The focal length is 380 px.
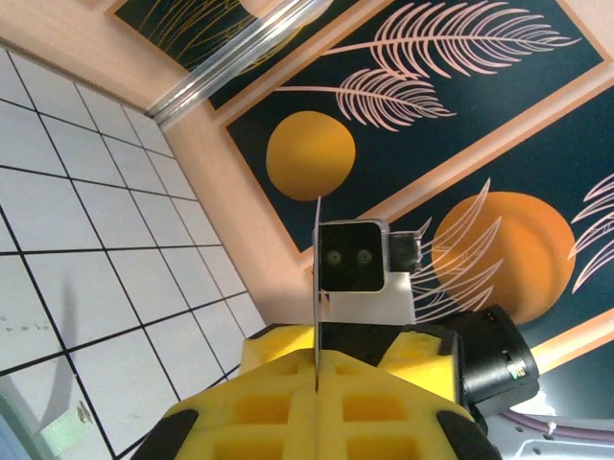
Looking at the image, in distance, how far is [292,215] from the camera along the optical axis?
0.75 metres

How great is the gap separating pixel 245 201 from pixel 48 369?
1.674ft

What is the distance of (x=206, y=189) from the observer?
2.615 ft

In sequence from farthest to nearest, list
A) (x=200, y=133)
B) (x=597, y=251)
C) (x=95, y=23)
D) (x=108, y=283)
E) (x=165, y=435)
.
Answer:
(x=200, y=133)
(x=597, y=251)
(x=95, y=23)
(x=108, y=283)
(x=165, y=435)

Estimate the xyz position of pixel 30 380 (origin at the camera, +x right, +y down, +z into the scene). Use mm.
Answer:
(-211, 114, 288)

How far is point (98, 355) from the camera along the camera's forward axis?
0.35 meters

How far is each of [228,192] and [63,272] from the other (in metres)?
0.44

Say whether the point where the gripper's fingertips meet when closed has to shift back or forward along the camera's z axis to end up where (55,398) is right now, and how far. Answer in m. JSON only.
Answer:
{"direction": "forward", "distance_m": 0.203}

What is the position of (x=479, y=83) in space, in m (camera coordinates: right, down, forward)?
(0.311, -0.265, 0.673)

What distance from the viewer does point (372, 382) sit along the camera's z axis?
0.07m

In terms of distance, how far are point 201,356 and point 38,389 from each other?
0.21 metres

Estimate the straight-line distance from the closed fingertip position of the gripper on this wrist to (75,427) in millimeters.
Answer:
300

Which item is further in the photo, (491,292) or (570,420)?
(491,292)

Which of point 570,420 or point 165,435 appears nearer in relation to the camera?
point 165,435

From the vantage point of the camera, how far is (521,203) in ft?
2.14

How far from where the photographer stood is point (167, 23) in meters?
0.63

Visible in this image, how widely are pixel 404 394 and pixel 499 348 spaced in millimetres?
215

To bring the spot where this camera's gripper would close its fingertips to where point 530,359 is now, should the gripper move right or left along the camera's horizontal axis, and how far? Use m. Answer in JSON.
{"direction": "right", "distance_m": 0.144}

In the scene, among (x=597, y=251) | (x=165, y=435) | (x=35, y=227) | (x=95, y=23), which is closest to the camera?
(x=165, y=435)

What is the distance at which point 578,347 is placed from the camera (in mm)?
624

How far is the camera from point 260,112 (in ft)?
2.54

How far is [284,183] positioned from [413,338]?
2.009ft

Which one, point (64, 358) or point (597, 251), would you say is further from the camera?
point (597, 251)

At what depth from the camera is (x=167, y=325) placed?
46.0cm

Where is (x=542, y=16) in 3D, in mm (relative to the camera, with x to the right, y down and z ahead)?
(409, -371, 647)

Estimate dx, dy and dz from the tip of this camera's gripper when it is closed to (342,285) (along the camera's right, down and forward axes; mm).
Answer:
(21, -3, 128)

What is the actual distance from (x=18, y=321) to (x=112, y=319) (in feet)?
0.31
